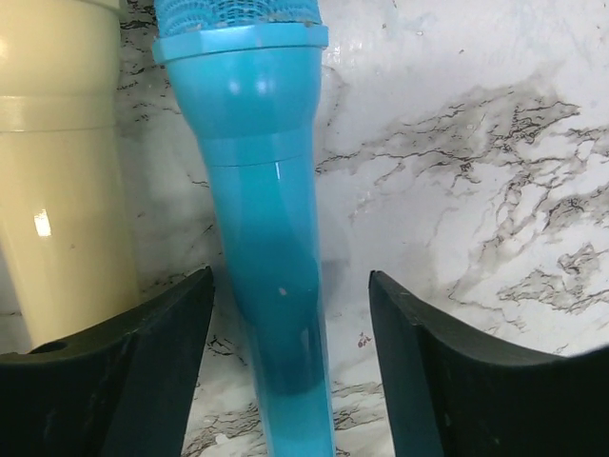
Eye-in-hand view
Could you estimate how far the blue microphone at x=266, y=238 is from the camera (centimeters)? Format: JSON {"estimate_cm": 11.1}
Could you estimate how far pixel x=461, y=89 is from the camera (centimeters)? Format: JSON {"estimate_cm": 16.0}
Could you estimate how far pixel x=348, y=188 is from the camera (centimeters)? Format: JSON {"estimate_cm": 15.9}
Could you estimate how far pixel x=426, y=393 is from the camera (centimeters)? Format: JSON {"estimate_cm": 7.9}
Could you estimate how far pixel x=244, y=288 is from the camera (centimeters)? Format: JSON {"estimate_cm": 12.1}
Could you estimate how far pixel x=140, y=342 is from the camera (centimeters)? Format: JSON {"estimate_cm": 8.4}
